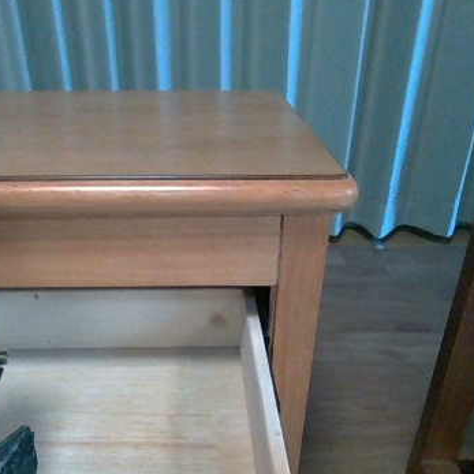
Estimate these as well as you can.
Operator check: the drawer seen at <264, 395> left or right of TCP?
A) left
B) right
B
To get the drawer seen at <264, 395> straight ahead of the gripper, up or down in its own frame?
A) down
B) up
A
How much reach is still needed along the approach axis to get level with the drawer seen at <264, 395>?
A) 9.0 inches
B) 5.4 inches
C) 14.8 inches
A
